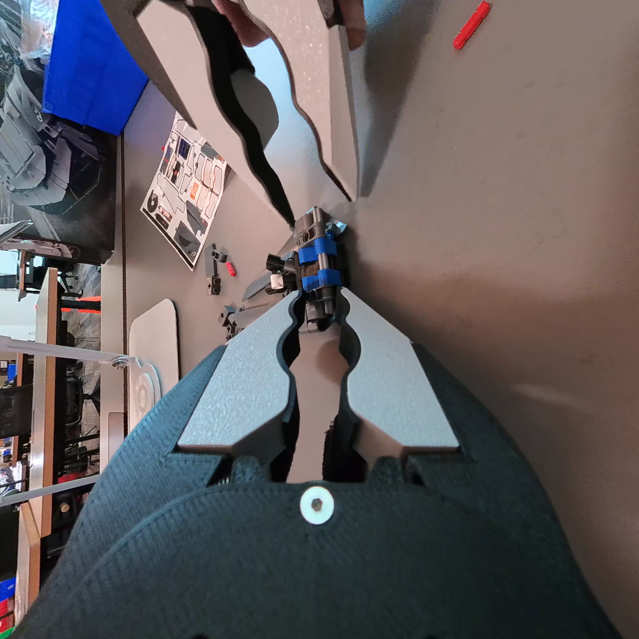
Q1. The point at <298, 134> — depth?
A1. 188 mm

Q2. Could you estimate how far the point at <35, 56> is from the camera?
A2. 404 mm

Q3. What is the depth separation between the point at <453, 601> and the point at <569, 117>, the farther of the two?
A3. 57 mm

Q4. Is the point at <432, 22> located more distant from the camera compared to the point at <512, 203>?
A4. yes

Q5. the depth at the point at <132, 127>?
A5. 457 mm

